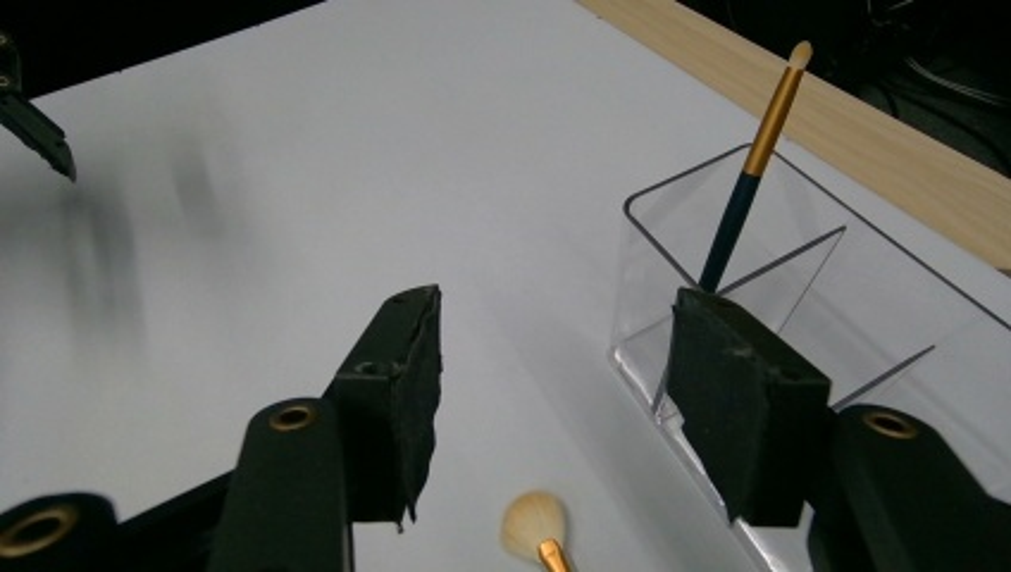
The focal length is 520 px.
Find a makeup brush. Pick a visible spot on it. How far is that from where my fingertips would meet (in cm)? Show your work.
Where the fingertips would meet: at (545, 316), depth ≈ 11.2 cm
Makeup brush: at (532, 537), depth ≈ 20.3 cm
Forward = object depth - fingertip depth = 20.3 - 11.2 = 9.1 cm
Right of the fingertips ≈ 0.2 cm
Down from the fingertips ≈ 9.2 cm
Straight-line distance = √(forward² + right² + down²) = √(9.1² + 0.2² + 9.2²) = 12.9 cm
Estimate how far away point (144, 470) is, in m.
0.243
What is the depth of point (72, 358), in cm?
28.7
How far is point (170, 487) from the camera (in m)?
0.237
